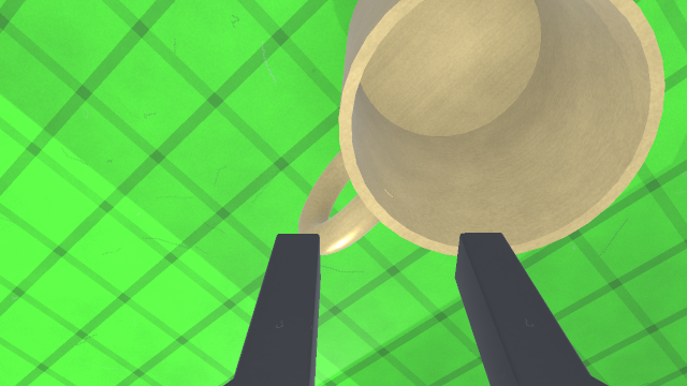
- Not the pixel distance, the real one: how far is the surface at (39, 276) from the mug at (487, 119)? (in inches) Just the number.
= 8.8
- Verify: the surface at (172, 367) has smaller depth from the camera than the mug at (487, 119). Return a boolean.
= false
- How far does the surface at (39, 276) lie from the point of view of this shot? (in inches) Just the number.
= 9.8
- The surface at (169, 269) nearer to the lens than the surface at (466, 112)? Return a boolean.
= false
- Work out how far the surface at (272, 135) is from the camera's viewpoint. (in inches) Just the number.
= 8.3
